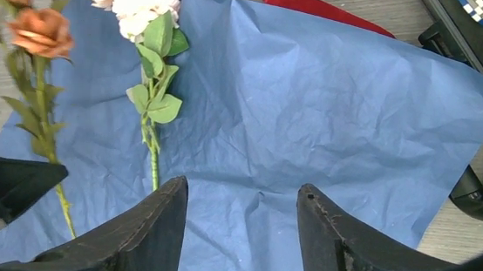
For the flower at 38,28 to get to the blue paper at 329,106, it must be dragged across the image to the right.
the on-screen vertical direction for getting the flower to the blue paper at 329,106 is down
